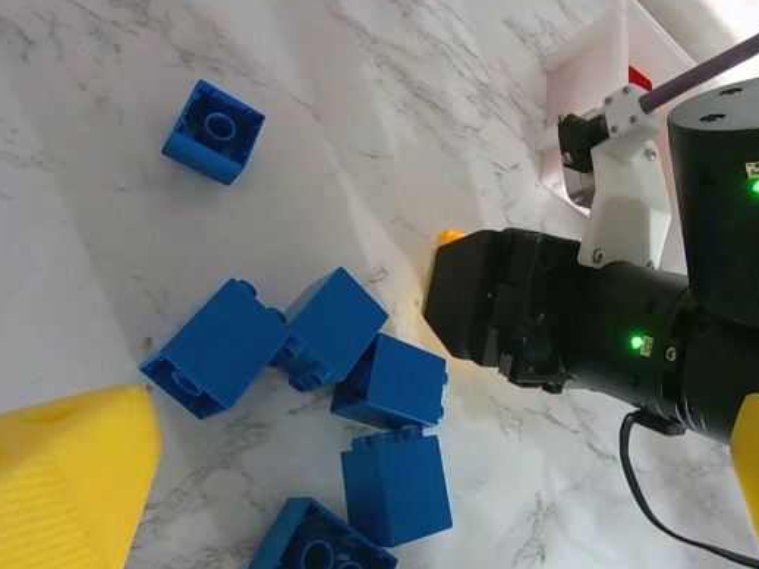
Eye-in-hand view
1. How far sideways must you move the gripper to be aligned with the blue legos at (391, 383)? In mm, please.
23 millimeters left
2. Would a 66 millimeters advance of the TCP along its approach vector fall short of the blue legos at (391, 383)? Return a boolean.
True
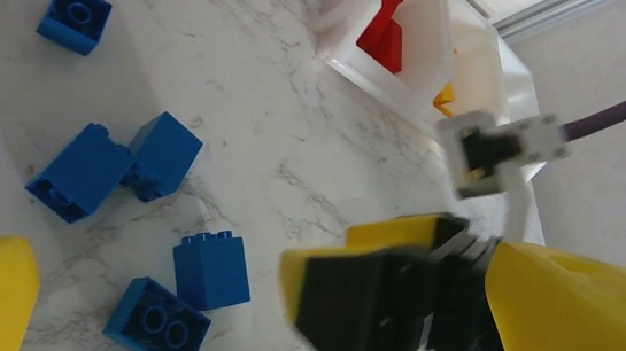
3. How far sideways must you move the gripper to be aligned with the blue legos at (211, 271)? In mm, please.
29 millimeters left
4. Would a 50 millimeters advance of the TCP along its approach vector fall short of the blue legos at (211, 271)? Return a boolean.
True
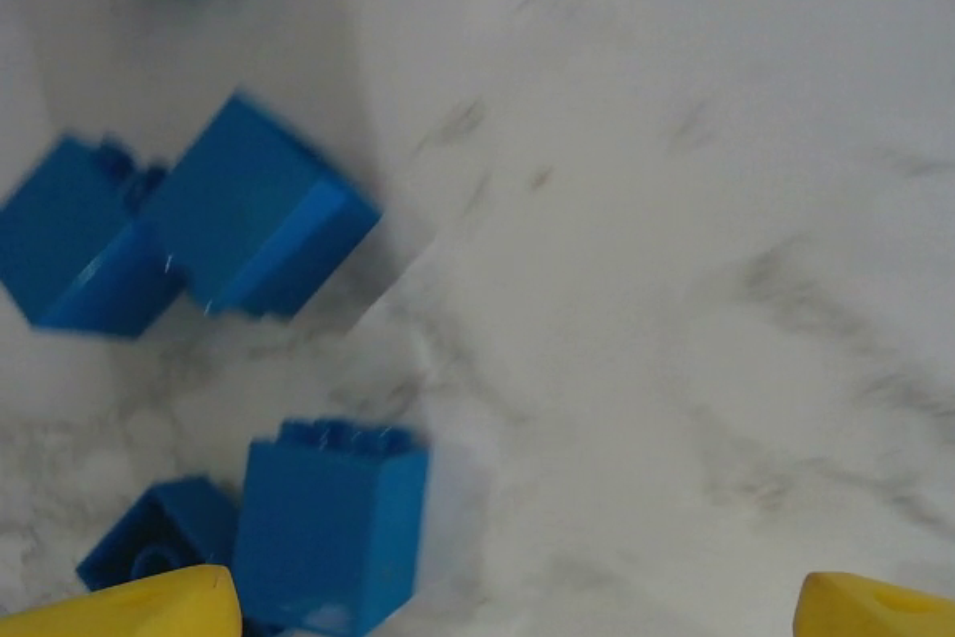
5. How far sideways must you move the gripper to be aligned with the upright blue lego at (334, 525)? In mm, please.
38 millimeters left
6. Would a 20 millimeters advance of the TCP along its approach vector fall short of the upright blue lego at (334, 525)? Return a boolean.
True
